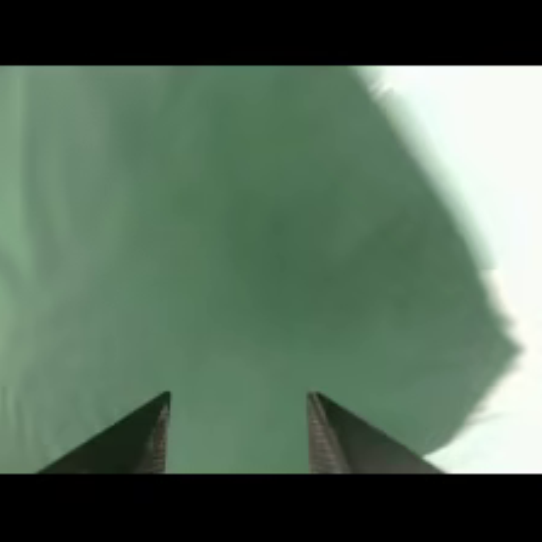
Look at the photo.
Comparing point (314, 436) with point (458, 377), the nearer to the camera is point (314, 436).
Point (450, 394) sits twenty-two centimetres from the camera.
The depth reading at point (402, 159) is twenty centimetres.
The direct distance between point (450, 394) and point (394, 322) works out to three centimetres.
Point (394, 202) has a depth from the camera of twenty-one centimetres.
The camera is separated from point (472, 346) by twenty-one centimetres.
